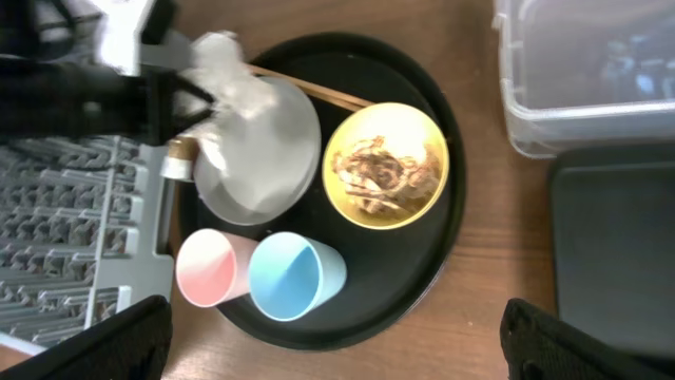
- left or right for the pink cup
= left
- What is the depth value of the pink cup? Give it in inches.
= 14.6
